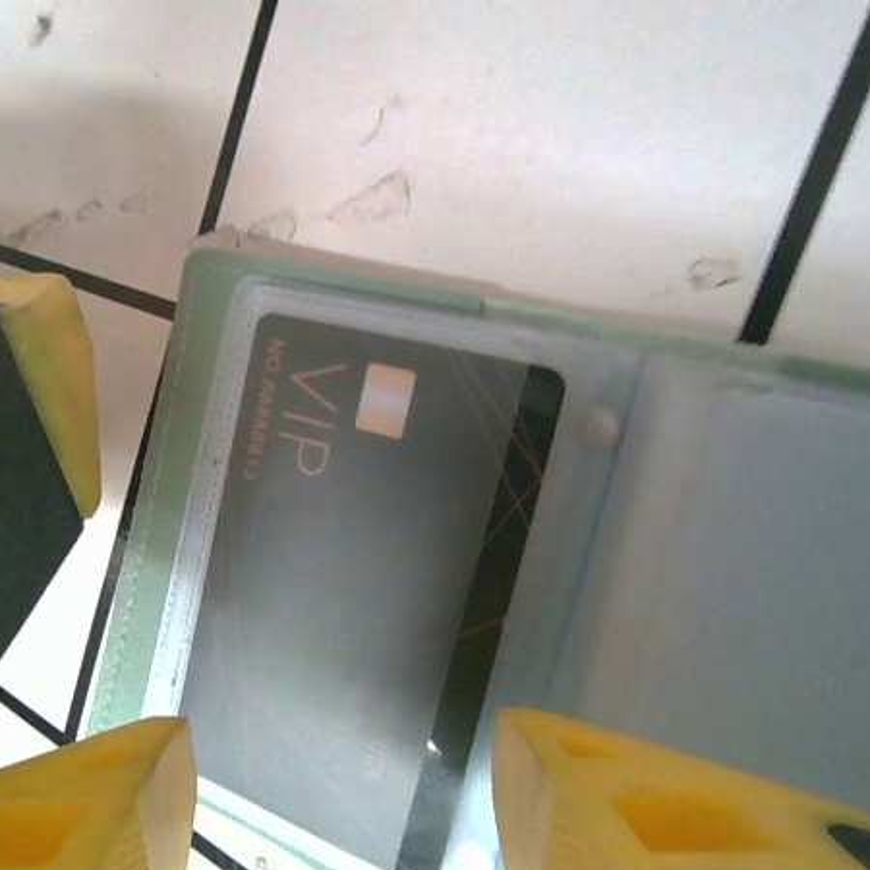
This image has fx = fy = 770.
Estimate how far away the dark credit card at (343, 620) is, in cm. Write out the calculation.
Physical span ≈ 9.0 cm
Opposite edges: (292, 823), (414, 343)
Span in pixels = √((414 − 292)² + (823 − 343)²) = 495 px
Distance from the camera = focal length × physical span ÷ span in pixels = 770 × 9.0 ÷ 495 = 14.0 cm
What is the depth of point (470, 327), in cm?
12.1
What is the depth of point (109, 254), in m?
0.17
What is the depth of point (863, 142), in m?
0.10
